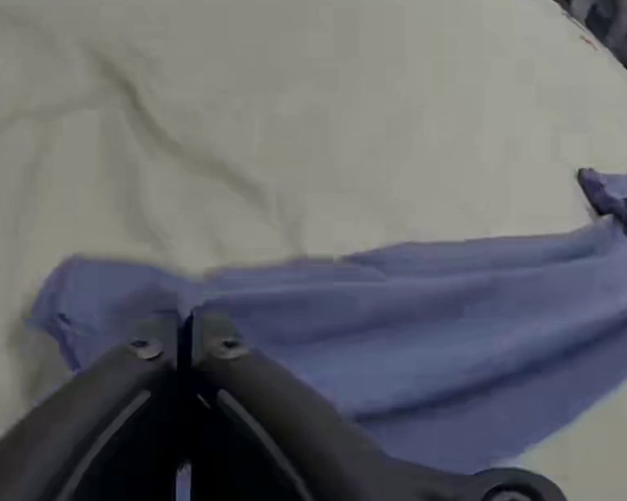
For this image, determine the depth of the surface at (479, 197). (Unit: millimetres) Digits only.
362
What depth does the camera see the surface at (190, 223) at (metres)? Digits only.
0.242
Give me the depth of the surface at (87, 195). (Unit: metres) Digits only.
0.223
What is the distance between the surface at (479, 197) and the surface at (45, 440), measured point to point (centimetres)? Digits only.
34.9
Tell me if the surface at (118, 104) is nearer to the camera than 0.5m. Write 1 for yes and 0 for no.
1
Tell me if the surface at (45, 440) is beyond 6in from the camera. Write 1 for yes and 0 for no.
0
